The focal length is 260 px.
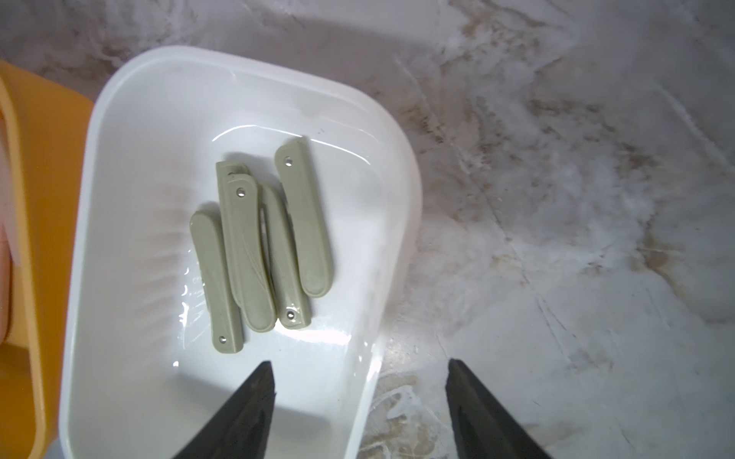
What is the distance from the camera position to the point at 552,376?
18.0 cm

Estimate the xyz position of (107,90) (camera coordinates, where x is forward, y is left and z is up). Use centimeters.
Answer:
(12.3, 12.2, 6.2)

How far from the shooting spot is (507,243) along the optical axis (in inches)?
6.84

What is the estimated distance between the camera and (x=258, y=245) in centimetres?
17.1

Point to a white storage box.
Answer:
[410,179]

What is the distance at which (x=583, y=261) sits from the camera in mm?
170

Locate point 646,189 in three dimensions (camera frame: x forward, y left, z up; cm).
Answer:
(16.2, -17.9, 2.3)

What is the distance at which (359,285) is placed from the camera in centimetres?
18.5

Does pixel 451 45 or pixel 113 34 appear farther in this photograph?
pixel 113 34

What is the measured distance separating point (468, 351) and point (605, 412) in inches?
3.98

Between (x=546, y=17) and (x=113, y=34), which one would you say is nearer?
(x=546, y=17)

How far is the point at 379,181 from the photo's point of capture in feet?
0.581

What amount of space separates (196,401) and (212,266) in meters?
0.106

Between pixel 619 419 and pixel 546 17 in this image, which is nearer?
pixel 546 17

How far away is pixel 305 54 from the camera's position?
0.571ft

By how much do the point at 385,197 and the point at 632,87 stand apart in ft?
0.533

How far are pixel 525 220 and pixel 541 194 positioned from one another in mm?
19

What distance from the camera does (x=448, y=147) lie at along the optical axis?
17.1 centimetres
